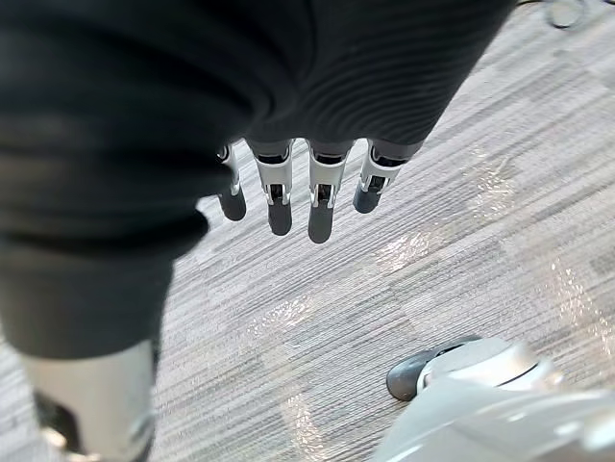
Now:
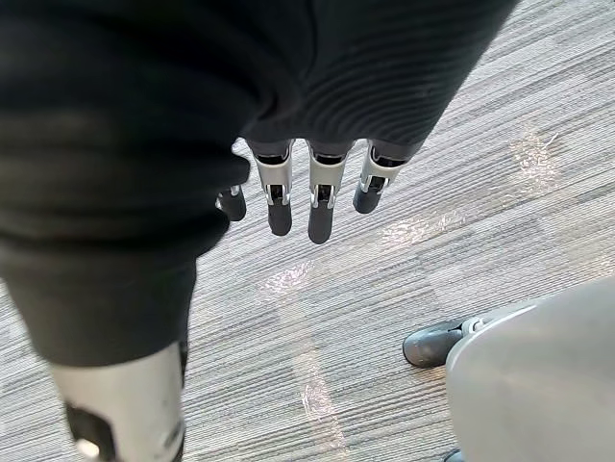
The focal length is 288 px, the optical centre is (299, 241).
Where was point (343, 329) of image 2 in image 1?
[327, 368]
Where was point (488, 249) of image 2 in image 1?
[456, 275]
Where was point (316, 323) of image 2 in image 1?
[300, 365]
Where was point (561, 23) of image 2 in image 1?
[502, 51]
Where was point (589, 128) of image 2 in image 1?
[537, 148]
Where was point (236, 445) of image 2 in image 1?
out of view
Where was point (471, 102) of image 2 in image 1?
hidden
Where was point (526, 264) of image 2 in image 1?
[493, 286]
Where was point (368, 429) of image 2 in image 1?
out of view
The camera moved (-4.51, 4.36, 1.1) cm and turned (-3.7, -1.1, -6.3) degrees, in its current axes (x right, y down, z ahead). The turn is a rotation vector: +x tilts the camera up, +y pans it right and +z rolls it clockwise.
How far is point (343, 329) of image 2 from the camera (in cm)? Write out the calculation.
In image 1: (327, 368)
Lens distortion: small
Without the rotation = (327, 368) rotated by (3.7, 1.1, 6.3) degrees = (319, 349)
Shift in x = 319 − 343 = -24 px
Pixels from centre = 319 − 299 = 20 px
Depth = (focal length × move right − pixels from centre × move ahead) / shift = (288 × (-4.51) − 20 × 1.1) / (-24) = (-1298.88 − 22) / (-24) = -1320.88 / (-24) = 55.0 cm
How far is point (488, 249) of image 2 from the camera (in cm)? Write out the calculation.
In image 1: (456, 275)
Lens distortion: small
Without the rotation = (456, 275) rotated by (3.7, 1.1, 6.3) degrees = (458, 274)
Shift in x = 458 − 488 = -30 px
Pixels from centre = 458 − 299 = 159 px
Depth = (focal length × move right − pixels from centre × move ahead) / shift = (288 × (-4.51) − 159 × 1.1) / (-30) = (-1298.88 − 174.9) / (-30) = -1473.78 / (-30) = 49.1 cm
